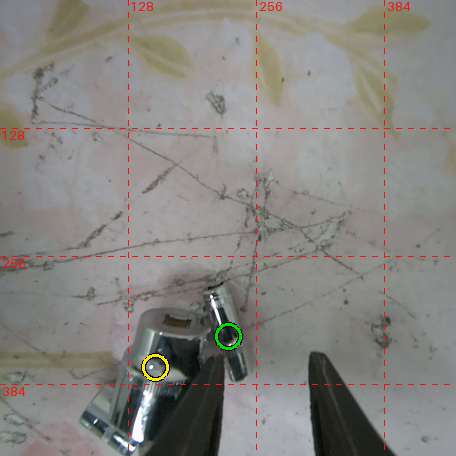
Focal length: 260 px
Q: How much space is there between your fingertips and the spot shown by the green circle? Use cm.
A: 1.9 centimeters
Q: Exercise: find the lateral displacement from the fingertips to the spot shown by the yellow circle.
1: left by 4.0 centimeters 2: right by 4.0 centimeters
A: 1: left by 4.0 centimeters
